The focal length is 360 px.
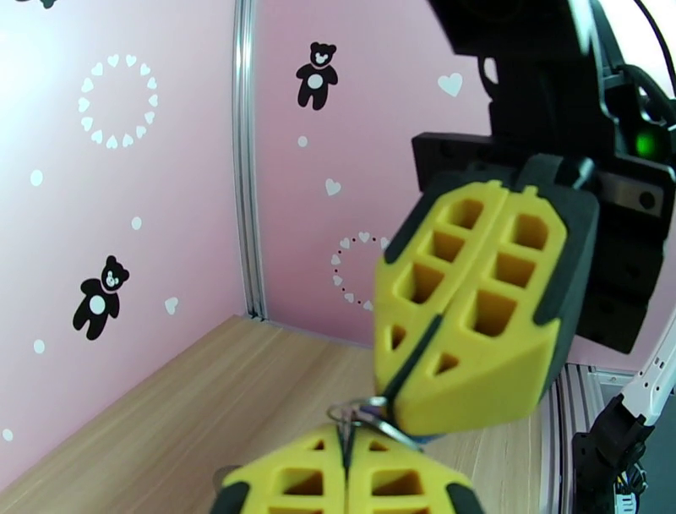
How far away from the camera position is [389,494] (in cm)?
7.5

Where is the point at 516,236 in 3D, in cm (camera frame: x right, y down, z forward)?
(4.4, -0.7, 8.3)

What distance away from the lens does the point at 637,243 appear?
82mm

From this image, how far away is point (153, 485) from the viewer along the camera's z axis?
0.353 meters

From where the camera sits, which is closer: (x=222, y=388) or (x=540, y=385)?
(x=540, y=385)

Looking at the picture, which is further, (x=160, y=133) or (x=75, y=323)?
(x=160, y=133)

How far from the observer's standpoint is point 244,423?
497 millimetres

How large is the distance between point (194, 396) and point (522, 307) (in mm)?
607

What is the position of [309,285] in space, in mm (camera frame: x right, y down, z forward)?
(-85, 45, 808)

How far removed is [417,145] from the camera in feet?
0.417

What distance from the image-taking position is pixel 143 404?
50.7 centimetres

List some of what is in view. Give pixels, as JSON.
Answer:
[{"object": "keyring", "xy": [359, 414]}]

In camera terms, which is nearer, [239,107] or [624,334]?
[624,334]

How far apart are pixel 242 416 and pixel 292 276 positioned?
0.380 meters

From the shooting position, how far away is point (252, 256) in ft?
2.723

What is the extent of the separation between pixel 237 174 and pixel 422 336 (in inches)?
30.38

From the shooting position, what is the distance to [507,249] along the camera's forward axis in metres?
0.078

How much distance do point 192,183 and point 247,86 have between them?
0.252m
